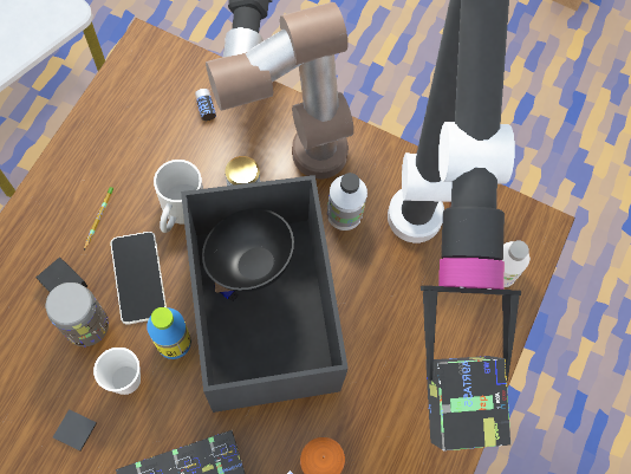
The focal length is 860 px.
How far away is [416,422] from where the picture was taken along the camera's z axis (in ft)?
4.43

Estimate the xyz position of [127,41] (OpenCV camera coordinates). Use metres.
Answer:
(-0.337, -0.350, 1.575)

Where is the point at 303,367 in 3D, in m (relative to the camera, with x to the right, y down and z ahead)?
(-0.019, 0.206, 1.373)

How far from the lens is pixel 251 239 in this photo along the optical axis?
4.460 ft

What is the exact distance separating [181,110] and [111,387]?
496 millimetres

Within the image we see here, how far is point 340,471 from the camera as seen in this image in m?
1.28

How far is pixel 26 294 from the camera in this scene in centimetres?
140.3

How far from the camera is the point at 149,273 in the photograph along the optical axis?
55.66 inches

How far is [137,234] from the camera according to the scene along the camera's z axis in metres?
1.44

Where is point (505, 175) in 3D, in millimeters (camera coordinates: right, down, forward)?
(226, -73, 1014)

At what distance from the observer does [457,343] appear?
1398mm

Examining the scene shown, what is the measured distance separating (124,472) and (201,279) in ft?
1.04

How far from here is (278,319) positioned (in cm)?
139.9

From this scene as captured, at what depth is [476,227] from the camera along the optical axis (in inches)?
38.95

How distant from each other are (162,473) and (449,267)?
1.840 feet
